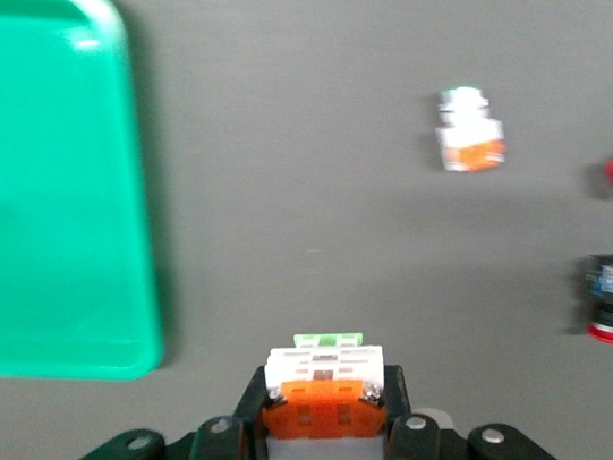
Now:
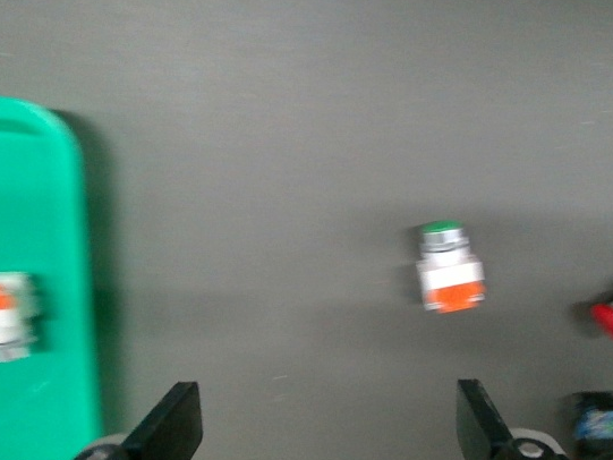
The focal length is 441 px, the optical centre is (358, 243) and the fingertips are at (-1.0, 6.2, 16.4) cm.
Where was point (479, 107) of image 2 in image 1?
out of view
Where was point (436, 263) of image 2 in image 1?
[456, 122]
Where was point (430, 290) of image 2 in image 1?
[450, 148]
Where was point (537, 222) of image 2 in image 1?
[554, 82]
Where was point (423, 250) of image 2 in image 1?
[442, 111]
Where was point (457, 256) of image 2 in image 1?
[476, 116]
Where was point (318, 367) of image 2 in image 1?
[348, 238]
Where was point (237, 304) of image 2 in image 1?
[273, 179]
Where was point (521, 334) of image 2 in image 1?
[539, 197]
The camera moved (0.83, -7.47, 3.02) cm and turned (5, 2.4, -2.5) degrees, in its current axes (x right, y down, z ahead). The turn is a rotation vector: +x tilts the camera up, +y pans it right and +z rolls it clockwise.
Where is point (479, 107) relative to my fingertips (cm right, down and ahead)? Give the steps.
Match in image 1: out of view, so can't triangulate
Depth by eye ≈ 31.2 cm
Right of the camera ≈ 8.7 cm
Down from the camera ≈ -9.8 cm
Offset = (right, down, depth) - fingertips = (8.7, -9.8, 31.2) - (-1.0, 6.2, 16.4) = (9.7, -16.0, 14.8) cm
Would closing now pinch that exact spot? no
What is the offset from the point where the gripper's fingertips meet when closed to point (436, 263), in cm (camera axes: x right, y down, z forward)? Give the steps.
Match in image 1: (456, 122)
Lens distortion: small
With the camera's turn undone = (456, 122) rotated by (-5, -2.4, 2.5) degrees = (439, 167)
Parallax in y = 167 - 263 = -96 px
Pixels from centre = 167 - 243 = -76 px
Depth = (focal length × move down - pixels from centre × move ahead) / parallax = (441 × (-7.47) - (-76) × 3.02) / (-96) = (-3294.27 - (-229.52)) / (-96) = -3064.75 / (-96) = 31.9 cm
Right of the camera = (x - centre x) × depth / focal length = (436 - 358) × 31.9 / 441 = 5.6 cm
Down from the camera = (y - centre y) × depth / focal length = (263 - 243) × 31.9 / 441 = 1.4 cm
Offset = (right, down, depth) - fingertips = (5.6, 1.4, 31.9) - (-1.0, 6.2, 16.4) = (6.6, -4.8, 15.5) cm
Would closing now pinch that exact spot? no
